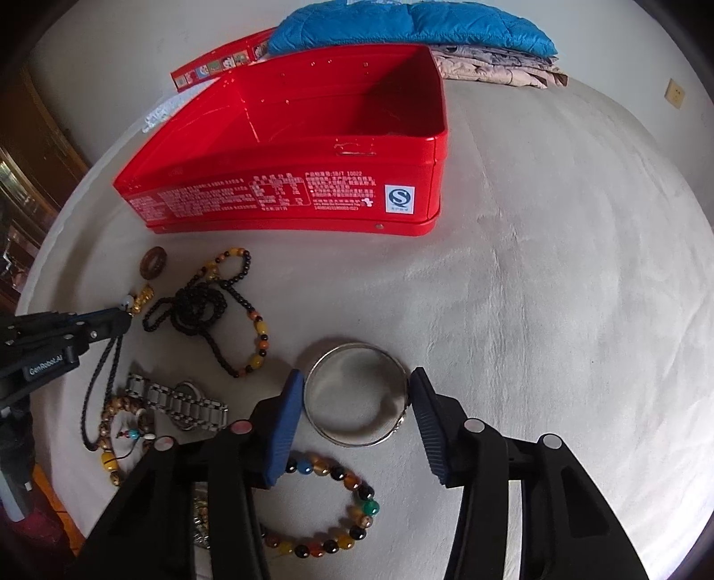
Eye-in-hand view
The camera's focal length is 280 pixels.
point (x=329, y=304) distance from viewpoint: 5.8 in
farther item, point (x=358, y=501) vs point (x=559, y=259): point (x=559, y=259)
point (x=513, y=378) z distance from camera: 4.6 in
